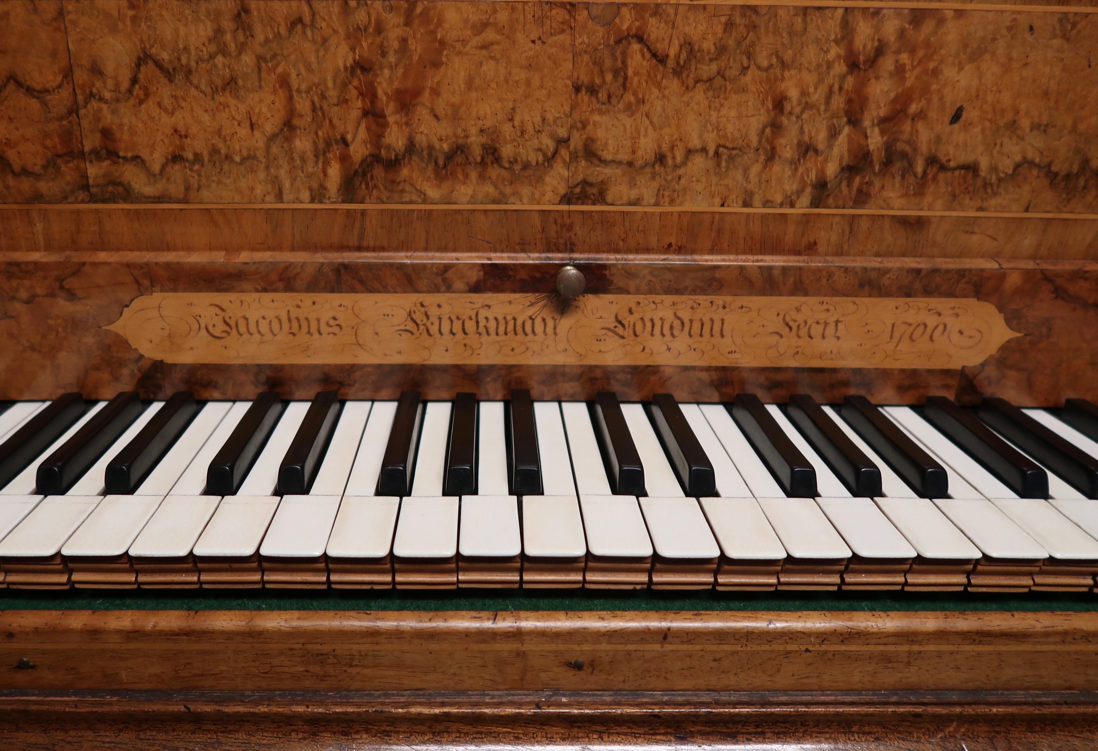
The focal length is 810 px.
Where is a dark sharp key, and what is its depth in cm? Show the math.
Pixel: (987, 448)
Edges: (927, 400), (1048, 495)
Apparent size = sqrt((1048 - 927)^2 + (495 - 400)^2) = 154 px
Real size: about 7.0 cm
Distance = focal length * real size / apparent size = 810 * 7.0 / 154 = 36.8 cm
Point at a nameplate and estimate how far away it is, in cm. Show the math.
Pixel: (573, 331)
Edges: (112, 325), (1015, 331)
Apparent size = sqrt((1015 - 112)^2 + (331 - 325)^2) = 903 px
Real size: about 44.2 cm
Distance = focal length * real size / apparent size = 810 * 44.2 / 903 = 39.6 cm
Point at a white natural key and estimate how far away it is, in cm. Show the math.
Pixel: (187, 497)
Edges: (155, 557), (238, 402)
Apparent size = sqrt((238 - 155)^2 + (557 - 402)^2) = 176 px
Real size: about 6.7 cm
Distance = focal length * real size / apparent size = 810 * 6.7 / 176 = 30.8 cm
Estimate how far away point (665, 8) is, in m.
0.364
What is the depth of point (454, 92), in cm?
37.1
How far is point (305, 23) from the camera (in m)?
0.359
